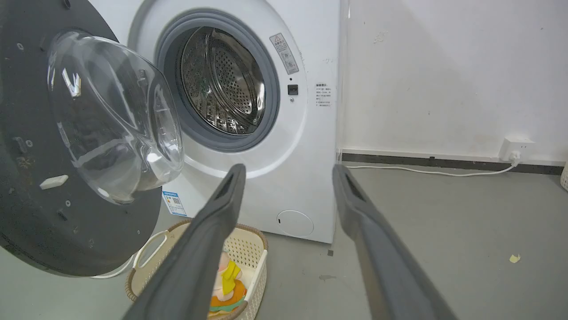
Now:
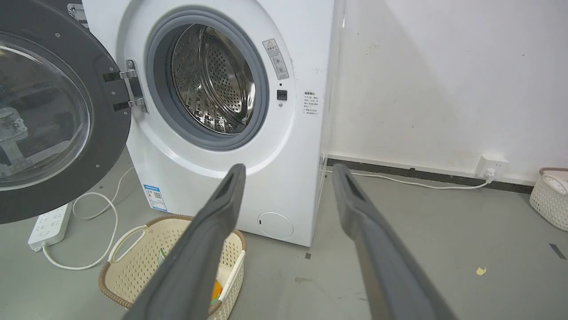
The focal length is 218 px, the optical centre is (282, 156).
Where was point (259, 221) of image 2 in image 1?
[278, 220]
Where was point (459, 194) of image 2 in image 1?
[483, 180]
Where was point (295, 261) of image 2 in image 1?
[318, 259]
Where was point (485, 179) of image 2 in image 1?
[511, 163]
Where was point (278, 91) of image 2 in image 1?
[289, 86]
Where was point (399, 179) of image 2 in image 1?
[418, 169]
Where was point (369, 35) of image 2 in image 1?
[376, 23]
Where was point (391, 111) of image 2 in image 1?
[404, 99]
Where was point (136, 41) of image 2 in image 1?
[145, 50]
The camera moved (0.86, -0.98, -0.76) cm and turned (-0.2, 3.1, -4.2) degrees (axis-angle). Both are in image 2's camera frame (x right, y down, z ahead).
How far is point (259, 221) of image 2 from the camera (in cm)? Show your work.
Match in image 1: (278, 220)
Lens distortion: small
With the camera's turn undone = (278, 220) rotated by (0.2, -3.1, 4.2) degrees = (262, 218)
Shift in x = 262 - 259 = 3 px, too small to triangulate
Estimated depth ≈ 66.9 cm
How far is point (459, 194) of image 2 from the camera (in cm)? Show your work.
Match in image 1: (483, 180)
Lens distortion: too large to triangulate
Estimated depth ≈ 92.3 cm
